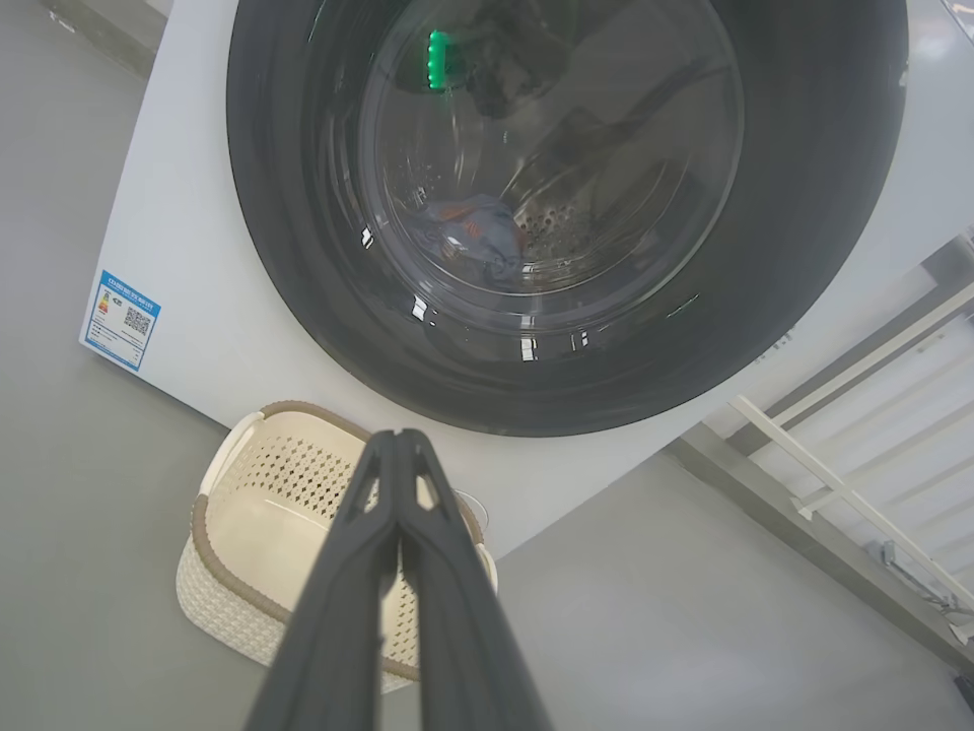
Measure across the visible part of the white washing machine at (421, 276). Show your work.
Real size: about 75.1 cm
Endpoints: (94, 276), (899, 276)
Apparent size = 899 - 94 = 805 px
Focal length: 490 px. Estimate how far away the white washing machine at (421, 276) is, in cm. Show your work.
Distance = focal length * real size / apparent size = 490 * 75.1 / 805 = 45.7 cm
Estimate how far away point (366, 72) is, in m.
0.38
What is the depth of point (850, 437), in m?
1.59
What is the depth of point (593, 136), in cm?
38.7
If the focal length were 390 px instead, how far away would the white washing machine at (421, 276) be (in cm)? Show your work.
Distance = focal length * real size / apparent size = 390 * 75.1 / 805 = 36.4 cm
